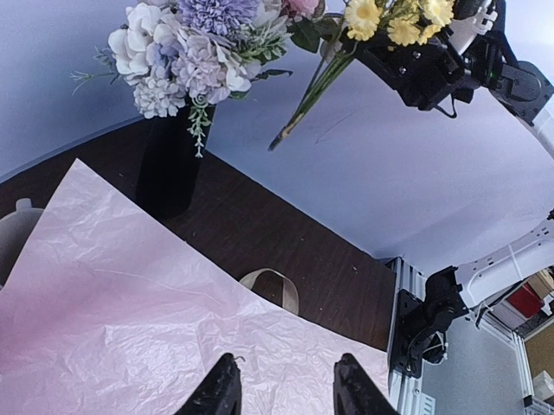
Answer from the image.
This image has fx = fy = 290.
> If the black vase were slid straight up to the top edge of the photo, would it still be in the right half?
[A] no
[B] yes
[A] no
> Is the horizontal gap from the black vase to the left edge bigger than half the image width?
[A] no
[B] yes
[A] no
